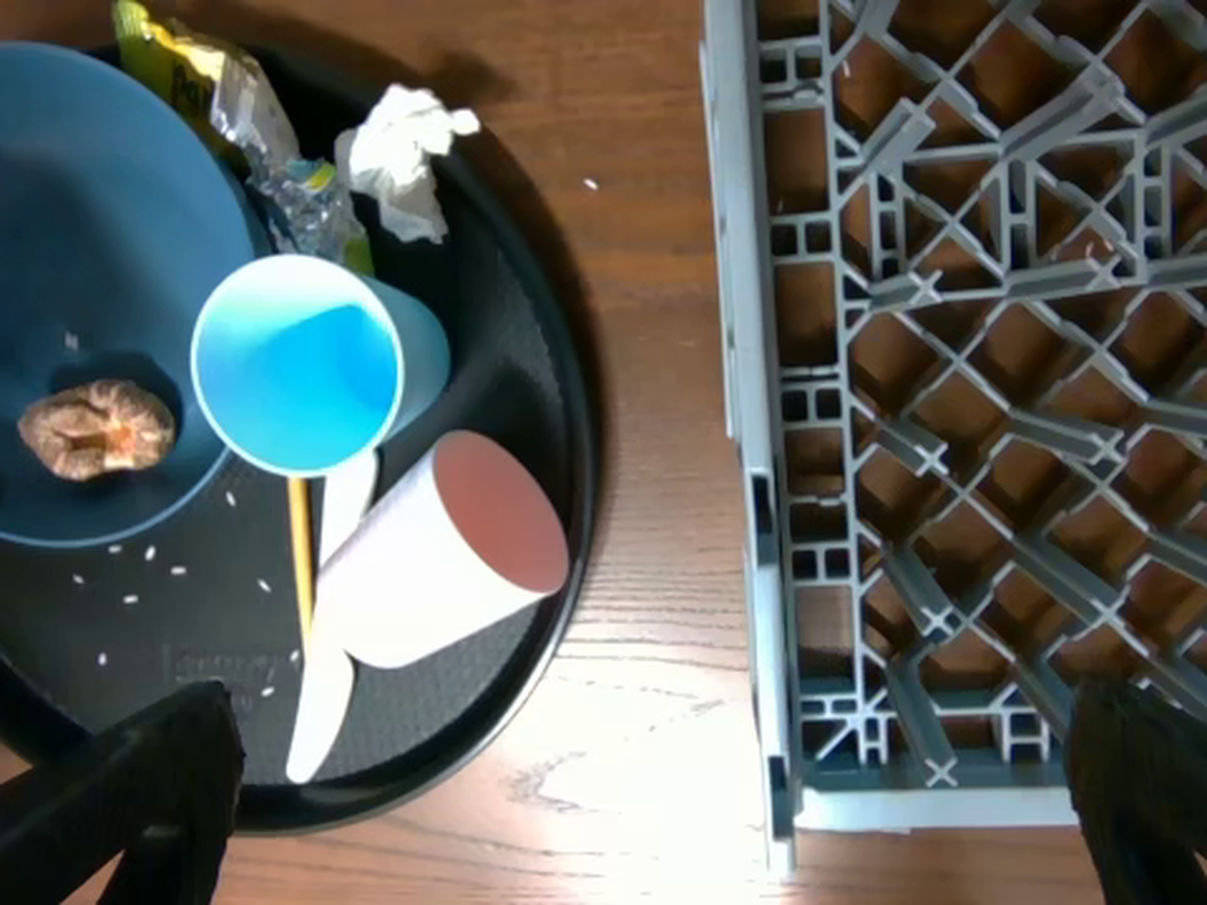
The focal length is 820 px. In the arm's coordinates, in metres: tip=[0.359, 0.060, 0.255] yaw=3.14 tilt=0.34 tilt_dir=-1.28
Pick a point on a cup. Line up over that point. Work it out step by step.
Cup: pixel (320, 360)
Going straight down, the gripper lands at: (715, 465)
Offset right in the picture ≈ -0.166 m
Offset up in the picture ≈ 0.046 m
Picture right, in the arm's axes = (cos(yaw), sin(yaw)) = (cos(3.14), sin(3.14)) = (-1.000, 0.002)
Picture up, in the arm's axes = (-sin(yaw), cos(yaw)) = (-0.002, -1.000)
Move = offset right × picture right + offset up × picture up = -0.166 × (-1.000, 0.002) + 0.046 × (-0.002, -1.000) = (0.166, -0.046) m
Target = tip + move = (0.359, 0.060) + (0.166, -0.046) = (0.525, 0.014) m
Length of the move = √(0.166² + (-0.046)²) = 0.172 m
Lined up before the move (within 0.02 m)? 0.172 ≥ 0.02, so no
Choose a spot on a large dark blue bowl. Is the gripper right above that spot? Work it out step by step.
Large dark blue bowl: pixel (51, 227)
Going straight down, the gripper lands at: (715, 465)
Offset right in the picture ≈ -0.302 m
Offset up in the picture ≈ 0.106 m
Picture right, in the arm's axes = (cos(yaw), sin(yaw)) = (cos(3.14), sin(3.14)) = (-1.000, 0.002)
Picture up, in the arm's axes = (-sin(yaw), cos(yaw)) = (-0.002, -1.000)
Move = offset right × picture right + offset up × picture up = -0.302 × (-1.000, 0.002) + 0.106 × (-0.002, -1.000) = (0.302, -0.107) m
Target = tip + move = (0.359, 0.060) + (0.302, -0.107) = (0.661, -0.047) m
Length of the move = √(0.302² + (-0.107)²) = 0.320 m
Lined up (within 0.02 m)? 0.320 ≥ 0.02, so no
